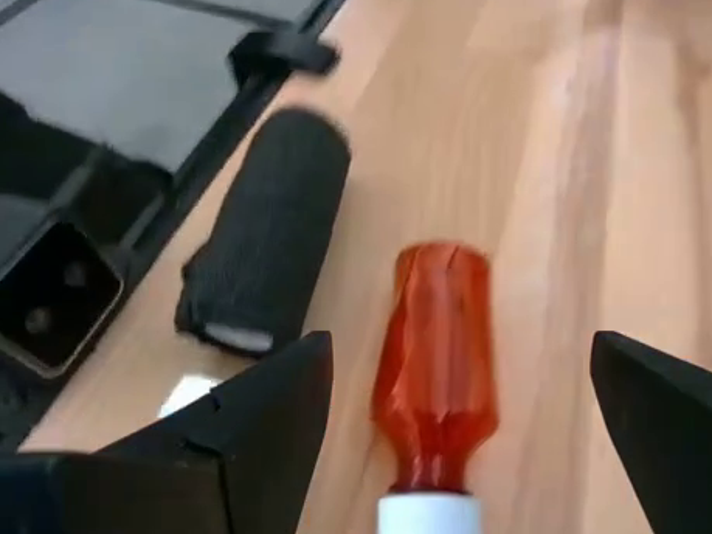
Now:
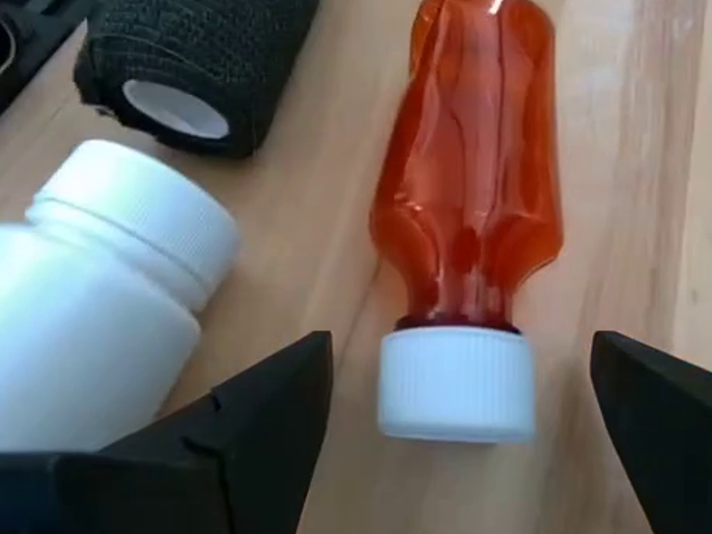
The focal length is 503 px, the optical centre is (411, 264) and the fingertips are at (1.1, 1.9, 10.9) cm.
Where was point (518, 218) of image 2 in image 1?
[466, 413]
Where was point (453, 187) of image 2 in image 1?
[422, 395]
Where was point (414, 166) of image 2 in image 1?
[397, 383]
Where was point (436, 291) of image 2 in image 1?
[414, 467]
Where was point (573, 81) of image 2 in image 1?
[510, 285]
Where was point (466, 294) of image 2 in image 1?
[434, 469]
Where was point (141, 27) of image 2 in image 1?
[222, 291]
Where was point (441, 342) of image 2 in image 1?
[418, 504]
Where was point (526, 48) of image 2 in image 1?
[469, 289]
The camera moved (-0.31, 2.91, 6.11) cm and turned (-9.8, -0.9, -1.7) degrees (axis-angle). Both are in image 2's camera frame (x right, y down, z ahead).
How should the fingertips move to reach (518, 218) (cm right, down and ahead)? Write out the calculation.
Match in image 1: (466, 413)
Lens distortion: small
Corrected for the turn = (466, 413) rotated by (9.8, 0.9, 1.7) degrees = (469, 325)
Disparity in y = 325 − 218 = 107 px
Pixels from centre = 325 − 264 = 61 px
Depth = (focal length × move down − pixels from centre × move ahead) ÷ disparity = (503 × 2.91 − 61 × 6.11) ÷ 107 = (1463.73 − 372.71) ÷ 107 = 1091.02 ÷ 107 = 10.2 cm
Right of the camera = (x − centre x) × depth ÷ focal length = (518 − 411) × 10.2 ÷ 503 = 2.2 cm
Down from the camera = (y − centre y) × depth ÷ focal length = (218 − 264) × 10.2 ÷ 503 = -0.9 cm
From the fingertips = (right, down, depth) − fingertips = (2.2, -0.9, 10.2) − (1.1, 1.9, 10.9) = (1.1, -2.8, -0.7) cm
Would the fingertips close on that exact spot? no
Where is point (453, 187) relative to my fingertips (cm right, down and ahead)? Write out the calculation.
Match in image 1: (422, 395)
Lens distortion: small
Corrected for the turn = (422, 395) rotated by (9.8, 0.9, 1.7) degrees = (427, 307)
Disparity in y = 307 − 187 = 120 px
Pixels from centre = 307 − 264 = 43 px
Depth = (focal length × move down − pixels from centre × move ahead) ÷ disparity = (503 × 2.91 − 43 × 6.11) ÷ 120 = (1463.73 − 262.73) ÷ 120 = 1201 ÷ 120 = 10.0 cm
Right of the camera = (x − centre x) × depth ÷ focal length = (453 − 411) × 10.0 ÷ 503 = 0.8 cm
Down from the camera = (y − centre y) × depth ÷ focal length = (187 − 264) × 10.0 ÷ 503 = -1.5 cm
From the fingertips = (right, down, depth) − fingertips = (0.8, -1.5, 10.0) − (1.1, 1.9, 10.9) = (-0.3, -3.4, -0.9) cm
Would the fingertips close on that exact spot? no
